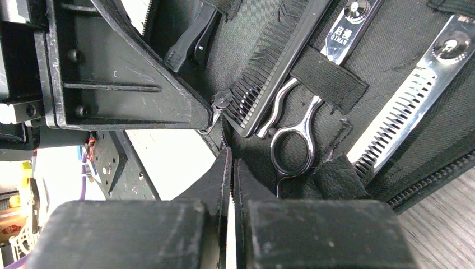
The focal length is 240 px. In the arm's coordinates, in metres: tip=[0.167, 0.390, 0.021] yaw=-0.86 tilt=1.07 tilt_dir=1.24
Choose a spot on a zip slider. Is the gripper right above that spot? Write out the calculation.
Zip slider: at (223, 97)
Spot straight below the gripper: (236, 162)
Error right in the picture: about -0.010 m
Error up in the picture: about 0.040 m
Picture right, in the arm's axes = (cos(yaw), sin(yaw)) = (cos(-0.86), sin(-0.86)) = (0.652, -0.758)
Picture up, in the arm's axes = (-sin(yaw), cos(yaw)) = (0.758, 0.652)
Move = error right * picture right + error up * picture up = -0.010 * (0.652, -0.758) + 0.040 * (0.758, 0.652) = (0.024, 0.034) m
Goal = tip + move = (0.167, 0.390) + (0.024, 0.034) = (0.191, 0.424) m
Distance to move = sqrt(0.024^2 + 0.034^2) = 0.042 m
Lined up (within 0.02 m)? 0.042 >= 0.02, so no
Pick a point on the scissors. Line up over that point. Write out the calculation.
Scissors: at (357, 14)
Spot straight below the gripper: (236, 162)
Error right in the picture: about 0.067 m
Error up in the picture: about 0.073 m
Picture right, in the arm's axes = (cos(yaw), sin(yaw)) = (cos(-0.86), sin(-0.86)) = (0.652, -0.758)
Picture up, in the arm's axes = (-sin(yaw), cos(yaw)) = (0.758, 0.652)
Move = error right * picture right + error up * picture up = 0.067 * (0.652, -0.758) + 0.073 * (0.758, 0.652) = (0.099, -0.003) m
Goal = tip + move = (0.167, 0.390) + (0.099, -0.003) = (0.266, 0.387) m
Distance to move = sqrt(0.099^2 + (-0.003)^2) = 0.099 m
Lined up before the move (within 0.02 m)? 0.099 >= 0.02, so no
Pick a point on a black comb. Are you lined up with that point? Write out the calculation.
Black comb: at (287, 31)
Spot straight below the gripper: (236, 162)
Error right in the picture: about 0.033 m
Error up in the picture: about 0.073 m
Picture right, in the arm's axes = (cos(yaw), sin(yaw)) = (cos(-0.86), sin(-0.86)) = (0.652, -0.758)
Picture up, in the arm's axes = (-sin(yaw), cos(yaw)) = (0.758, 0.652)
Move = error right * picture right + error up * picture up = 0.033 * (0.652, -0.758) + 0.073 * (0.758, 0.652) = (0.077, 0.023) m
Goal = tip + move = (0.167, 0.390) + (0.077, 0.023) = (0.244, 0.413) m
Distance to move = sqrt(0.077^2 + 0.023^2) = 0.080 m
Lined up (within 0.02 m)? 0.080 >= 0.02, so no
